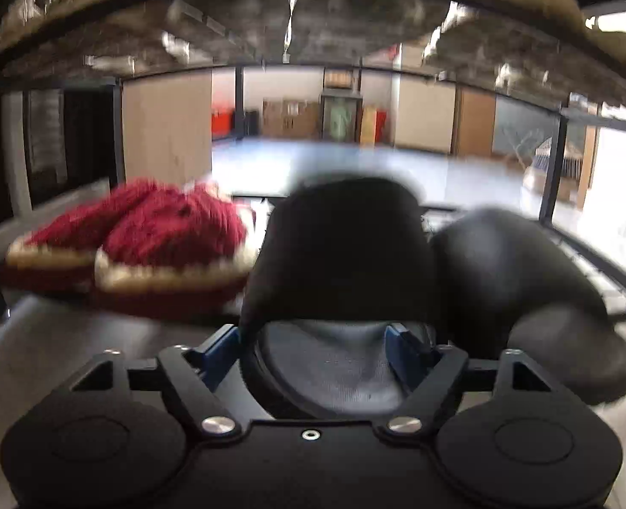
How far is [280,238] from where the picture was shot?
140mm

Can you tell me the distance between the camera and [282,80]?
238.5 cm

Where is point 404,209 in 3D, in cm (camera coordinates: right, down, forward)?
(4.3, -2.1, 14.5)

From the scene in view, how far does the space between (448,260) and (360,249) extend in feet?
0.233

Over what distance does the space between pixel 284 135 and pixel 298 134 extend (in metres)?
0.126

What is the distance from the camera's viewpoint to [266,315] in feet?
0.402

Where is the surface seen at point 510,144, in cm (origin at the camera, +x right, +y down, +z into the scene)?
(155.3, -87.0, 204.7)

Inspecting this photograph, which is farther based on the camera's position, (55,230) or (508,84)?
(508,84)

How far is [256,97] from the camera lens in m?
2.426

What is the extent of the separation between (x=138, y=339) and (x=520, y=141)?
8.830 ft

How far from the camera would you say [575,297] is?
121 millimetres

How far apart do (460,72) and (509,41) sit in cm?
15.9

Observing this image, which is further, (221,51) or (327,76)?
(327,76)

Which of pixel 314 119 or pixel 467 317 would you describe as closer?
pixel 467 317

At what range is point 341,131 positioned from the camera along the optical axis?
2603 mm

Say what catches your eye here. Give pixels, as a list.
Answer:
- smooth black leather slipper (341,251)

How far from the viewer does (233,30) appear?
0.201 metres

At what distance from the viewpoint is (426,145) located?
2253 millimetres
